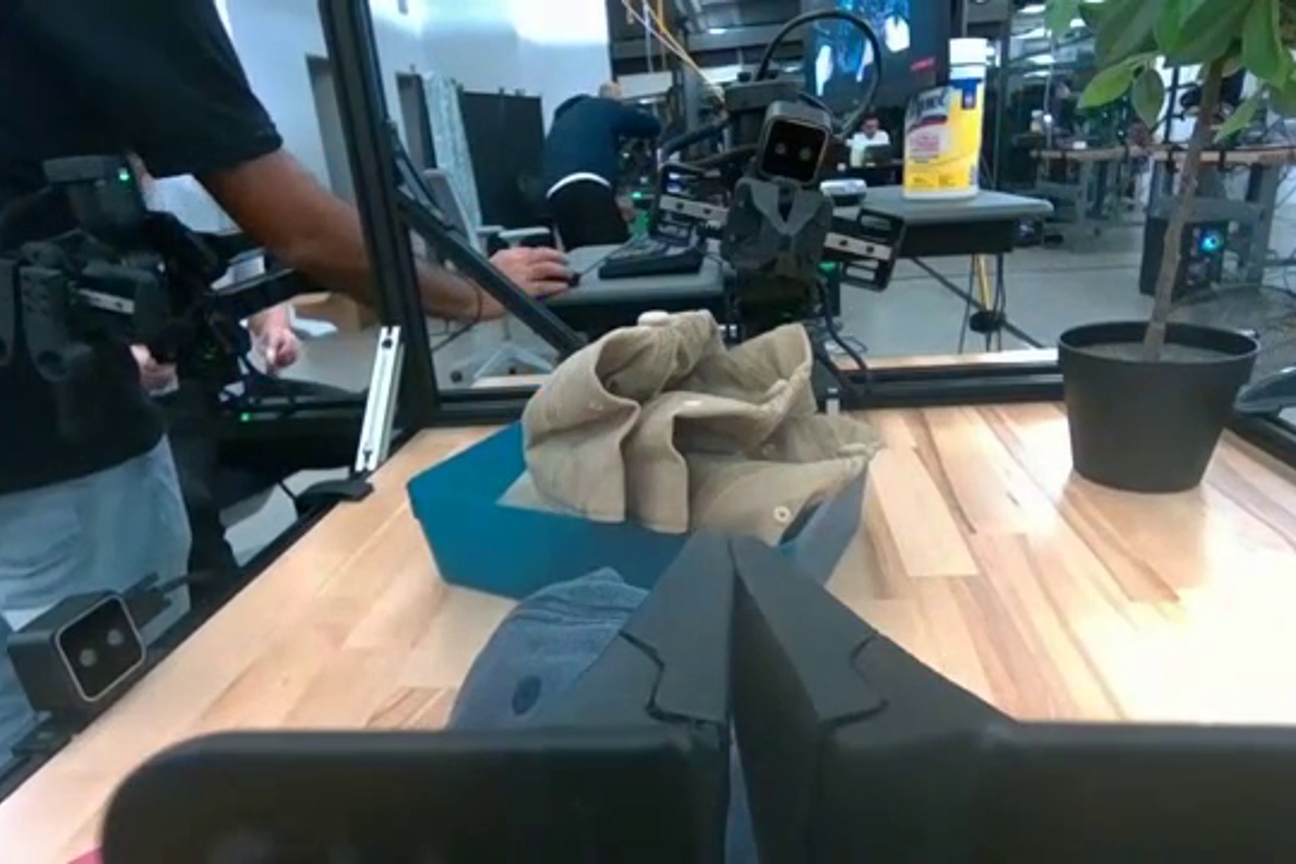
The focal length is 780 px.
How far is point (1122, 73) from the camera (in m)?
0.455
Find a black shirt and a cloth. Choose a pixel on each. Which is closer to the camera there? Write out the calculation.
Black shirt: at (32, 80), depth ≈ 57.8 cm
Cloth: at (685, 445), depth ≈ 40.5 cm
Depths: 40.5 < 57.8
Closer to the camera: cloth
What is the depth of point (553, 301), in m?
1.143
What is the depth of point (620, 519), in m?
0.395
